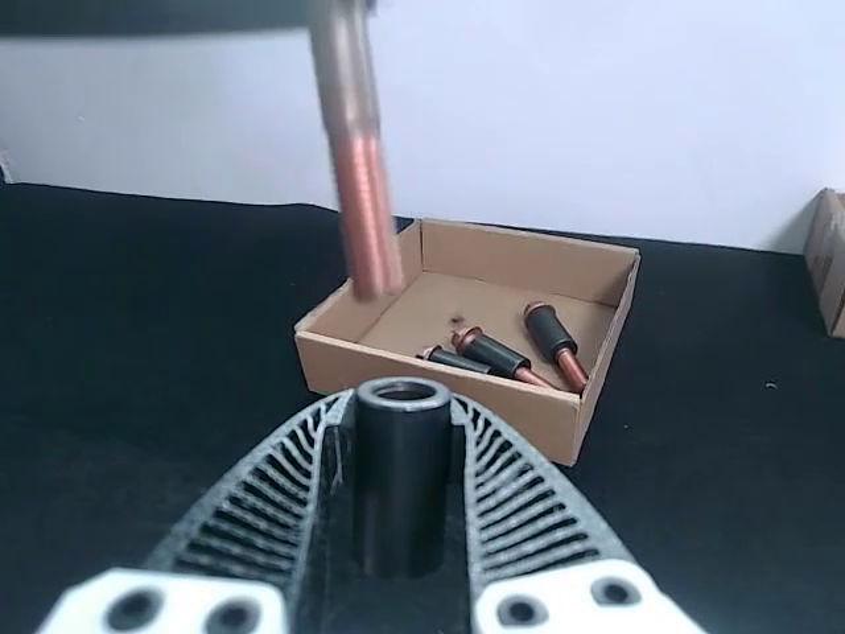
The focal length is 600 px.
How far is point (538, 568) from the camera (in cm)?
8.6
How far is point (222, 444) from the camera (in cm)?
32.3
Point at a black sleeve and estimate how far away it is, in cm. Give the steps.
Pixel: (400, 494)
Edge pixels: (403, 378), (403, 577)
Span in the image = 577 - 378 = 199 px
Real span ≈ 4.1 cm
Depth = focal length × real span / span in the image = 600 × 4.1 / 199 = 12.4 cm
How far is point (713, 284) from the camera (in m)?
0.421
